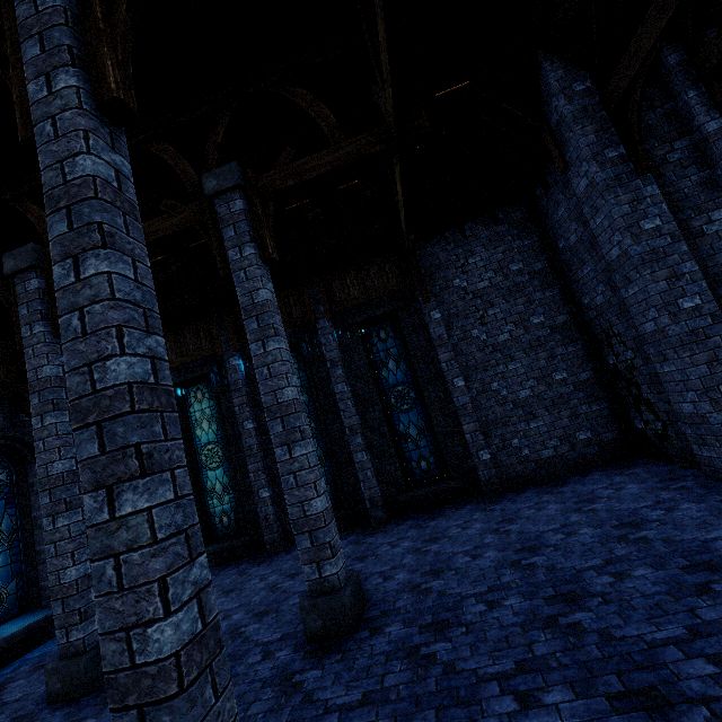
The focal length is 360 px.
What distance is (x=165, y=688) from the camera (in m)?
2.01

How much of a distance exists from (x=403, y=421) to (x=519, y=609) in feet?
20.2

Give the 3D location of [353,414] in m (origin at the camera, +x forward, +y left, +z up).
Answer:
(9.90, 0.20, -1.47)

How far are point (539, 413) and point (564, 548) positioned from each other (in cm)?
444

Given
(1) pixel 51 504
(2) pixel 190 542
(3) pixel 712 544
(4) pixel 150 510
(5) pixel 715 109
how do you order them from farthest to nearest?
1. (5) pixel 715 109
2. (1) pixel 51 504
3. (3) pixel 712 544
4. (2) pixel 190 542
5. (4) pixel 150 510

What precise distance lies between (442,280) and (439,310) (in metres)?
0.89

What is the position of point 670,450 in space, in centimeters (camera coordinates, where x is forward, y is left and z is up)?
(741, -635, -184)

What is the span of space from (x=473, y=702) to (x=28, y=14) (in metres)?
6.86

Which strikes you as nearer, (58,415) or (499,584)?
(499,584)

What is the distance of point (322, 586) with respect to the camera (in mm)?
4875

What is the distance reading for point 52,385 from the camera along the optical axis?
6090 millimetres

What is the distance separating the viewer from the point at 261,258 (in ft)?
19.3

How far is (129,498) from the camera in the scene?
2.22 m

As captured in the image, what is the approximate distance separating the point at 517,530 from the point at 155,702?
5.99 metres

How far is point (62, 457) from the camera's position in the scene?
5863 millimetres

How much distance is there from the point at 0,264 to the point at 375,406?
980 cm

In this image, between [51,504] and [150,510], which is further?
[51,504]

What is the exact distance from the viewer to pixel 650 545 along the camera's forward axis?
184 inches

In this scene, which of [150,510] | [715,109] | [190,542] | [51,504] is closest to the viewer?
[150,510]

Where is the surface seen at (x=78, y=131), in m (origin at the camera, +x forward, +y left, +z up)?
(2.75, 2.15, 1.75)

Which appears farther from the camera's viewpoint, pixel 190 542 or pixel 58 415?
pixel 58 415

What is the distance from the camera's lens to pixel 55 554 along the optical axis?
5.55 metres

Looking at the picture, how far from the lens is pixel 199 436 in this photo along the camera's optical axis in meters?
11.1
